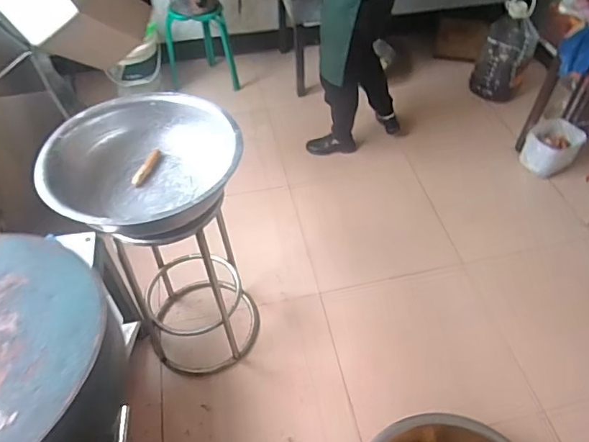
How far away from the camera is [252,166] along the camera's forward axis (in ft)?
7.341

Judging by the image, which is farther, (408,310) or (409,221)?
(409,221)

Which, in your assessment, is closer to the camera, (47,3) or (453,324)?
(47,3)

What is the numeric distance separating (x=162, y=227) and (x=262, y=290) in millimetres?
693

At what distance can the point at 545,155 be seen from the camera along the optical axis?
7.293 ft

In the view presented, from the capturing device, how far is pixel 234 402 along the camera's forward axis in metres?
1.500

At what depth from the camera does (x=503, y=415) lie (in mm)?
1414

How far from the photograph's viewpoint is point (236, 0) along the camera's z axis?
2.676 m

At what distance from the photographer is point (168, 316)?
1.665 metres

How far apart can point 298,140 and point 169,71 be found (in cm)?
76.8

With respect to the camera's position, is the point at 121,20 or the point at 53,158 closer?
the point at 53,158

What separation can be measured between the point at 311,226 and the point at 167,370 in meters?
0.858

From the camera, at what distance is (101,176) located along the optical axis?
117.2 centimetres

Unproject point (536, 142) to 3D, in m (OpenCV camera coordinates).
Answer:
(1.166, -0.375, 2.221)

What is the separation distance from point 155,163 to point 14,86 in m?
0.733

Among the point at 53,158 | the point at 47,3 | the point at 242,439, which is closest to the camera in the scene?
the point at 53,158

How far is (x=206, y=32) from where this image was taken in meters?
2.687

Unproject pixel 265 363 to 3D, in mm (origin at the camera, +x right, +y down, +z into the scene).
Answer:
(-94, 469, 1567)

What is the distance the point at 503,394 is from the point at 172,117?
1279 millimetres

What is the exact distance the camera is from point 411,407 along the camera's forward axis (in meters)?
1.474

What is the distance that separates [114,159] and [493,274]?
4.549 ft

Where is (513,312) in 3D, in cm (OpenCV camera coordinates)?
(79.9, 33.1, 168.5)

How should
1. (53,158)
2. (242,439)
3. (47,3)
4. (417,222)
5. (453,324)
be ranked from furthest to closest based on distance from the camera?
(417,222), (453,324), (242,439), (47,3), (53,158)
